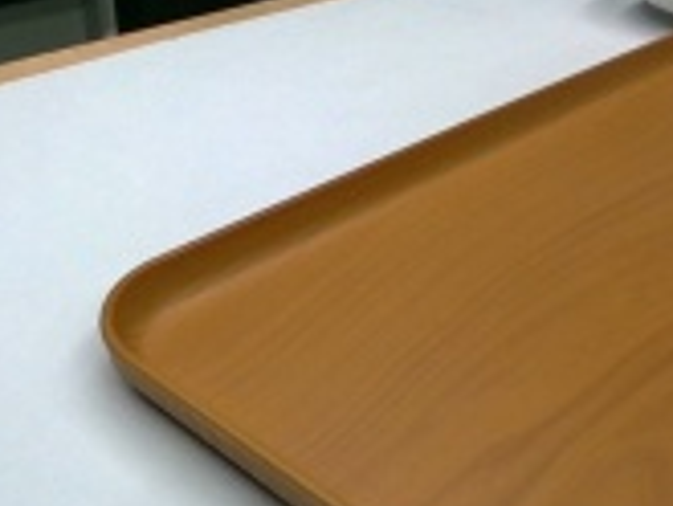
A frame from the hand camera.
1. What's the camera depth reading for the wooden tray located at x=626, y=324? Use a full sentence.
The wooden tray located at x=626, y=324 has a depth from the camera of 23.6 centimeters.
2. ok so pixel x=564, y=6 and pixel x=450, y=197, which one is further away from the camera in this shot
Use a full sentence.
Out of pixel x=564, y=6 and pixel x=450, y=197, the one further from the camera is pixel x=564, y=6.
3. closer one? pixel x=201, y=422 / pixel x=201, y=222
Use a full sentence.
Comparing pixel x=201, y=422 and pixel x=201, y=222, the smaller distance from the camera belongs to pixel x=201, y=422.
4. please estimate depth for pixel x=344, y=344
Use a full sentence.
Pixel x=344, y=344 has a depth from the camera of 22.7 centimeters.
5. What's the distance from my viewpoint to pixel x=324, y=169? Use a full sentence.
From where the picture was taken, pixel x=324, y=169 is about 33.5 centimeters away.
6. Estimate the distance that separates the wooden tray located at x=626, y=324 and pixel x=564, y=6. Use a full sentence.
The actual distance between the wooden tray located at x=626, y=324 and pixel x=564, y=6 is close to 37.2 centimeters.
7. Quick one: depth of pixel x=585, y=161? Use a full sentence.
The camera is separated from pixel x=585, y=161 by 33.1 centimeters.
